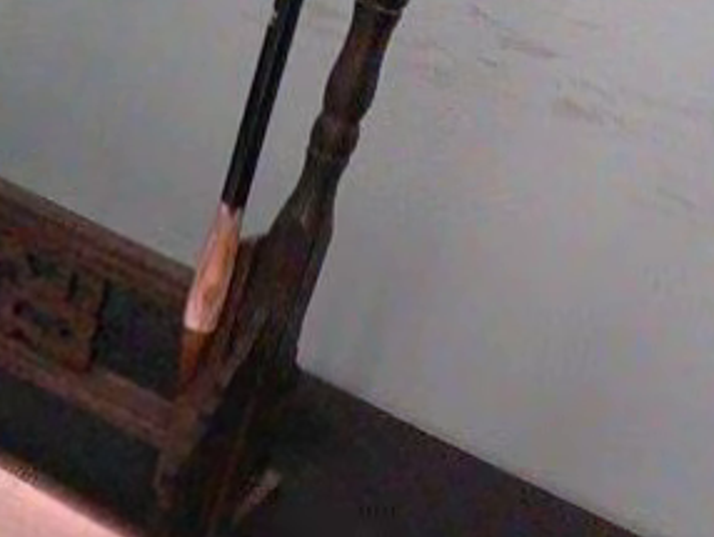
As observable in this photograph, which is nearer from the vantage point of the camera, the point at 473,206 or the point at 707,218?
the point at 707,218

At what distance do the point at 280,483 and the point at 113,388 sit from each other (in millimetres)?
100

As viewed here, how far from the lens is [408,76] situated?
16.83 inches

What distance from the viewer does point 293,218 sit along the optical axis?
27.6cm

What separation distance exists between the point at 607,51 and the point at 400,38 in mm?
88

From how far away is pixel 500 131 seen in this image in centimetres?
41.7

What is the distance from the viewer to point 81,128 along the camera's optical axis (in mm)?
502

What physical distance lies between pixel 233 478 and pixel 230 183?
9.8cm

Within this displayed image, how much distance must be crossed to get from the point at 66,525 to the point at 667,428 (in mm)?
247

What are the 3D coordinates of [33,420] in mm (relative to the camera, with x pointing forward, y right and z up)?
(389, -120, -58)

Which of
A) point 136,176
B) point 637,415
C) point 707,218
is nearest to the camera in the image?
point 707,218

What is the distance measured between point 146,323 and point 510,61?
180mm

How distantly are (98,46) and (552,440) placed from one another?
27.9cm

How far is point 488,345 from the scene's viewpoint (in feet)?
1.457

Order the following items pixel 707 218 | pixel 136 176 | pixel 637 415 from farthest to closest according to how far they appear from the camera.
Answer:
pixel 136 176 > pixel 637 415 > pixel 707 218

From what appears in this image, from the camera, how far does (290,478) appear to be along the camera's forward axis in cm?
40.0

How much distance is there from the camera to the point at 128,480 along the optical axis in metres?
0.371

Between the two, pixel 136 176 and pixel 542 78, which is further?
pixel 136 176

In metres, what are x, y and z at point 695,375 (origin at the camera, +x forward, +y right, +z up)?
(0.408, 0.146, -0.046)

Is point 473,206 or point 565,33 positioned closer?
point 565,33

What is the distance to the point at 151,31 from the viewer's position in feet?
1.549

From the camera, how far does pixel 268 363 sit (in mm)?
293

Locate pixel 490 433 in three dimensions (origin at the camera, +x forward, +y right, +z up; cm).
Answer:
(45.5, 6.3, -7.7)
